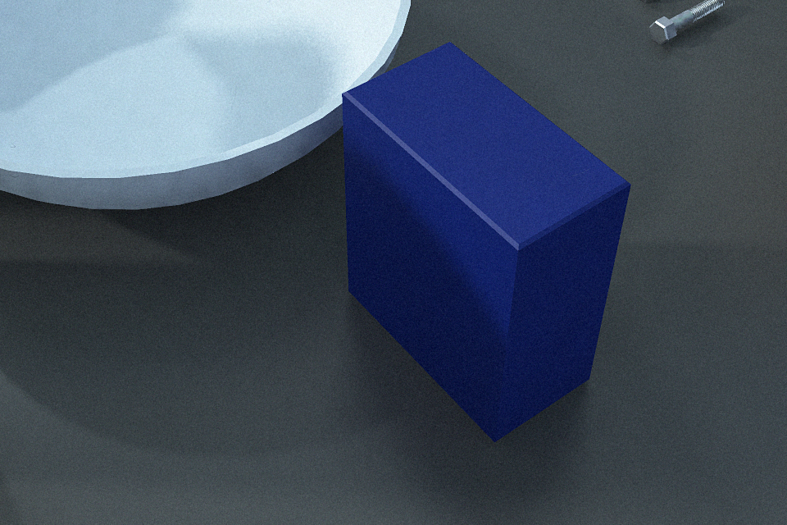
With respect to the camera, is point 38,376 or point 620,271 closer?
point 38,376

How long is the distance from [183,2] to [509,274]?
20.9 cm

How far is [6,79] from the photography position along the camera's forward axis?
386 mm

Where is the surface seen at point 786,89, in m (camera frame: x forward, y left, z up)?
(0.395, -0.130, 0.057)

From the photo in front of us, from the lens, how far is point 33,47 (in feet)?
1.305

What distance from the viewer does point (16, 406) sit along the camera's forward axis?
0.309 metres

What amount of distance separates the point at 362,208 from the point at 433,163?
4.1cm

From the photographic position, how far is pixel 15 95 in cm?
38.4

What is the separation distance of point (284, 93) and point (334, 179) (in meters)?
0.039

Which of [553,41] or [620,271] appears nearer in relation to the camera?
[620,271]

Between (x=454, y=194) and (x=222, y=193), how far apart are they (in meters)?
0.093

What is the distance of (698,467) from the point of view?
298 millimetres

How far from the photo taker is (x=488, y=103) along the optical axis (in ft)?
0.913

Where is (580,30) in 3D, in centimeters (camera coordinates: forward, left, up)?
(41.6, -6.5, 8.0)

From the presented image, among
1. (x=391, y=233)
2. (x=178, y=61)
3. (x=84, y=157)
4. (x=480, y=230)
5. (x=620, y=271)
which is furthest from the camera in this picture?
(x=178, y=61)

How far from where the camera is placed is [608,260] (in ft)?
0.913

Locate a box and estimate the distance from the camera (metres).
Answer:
[478,235], 0.259 metres

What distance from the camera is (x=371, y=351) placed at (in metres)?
0.322
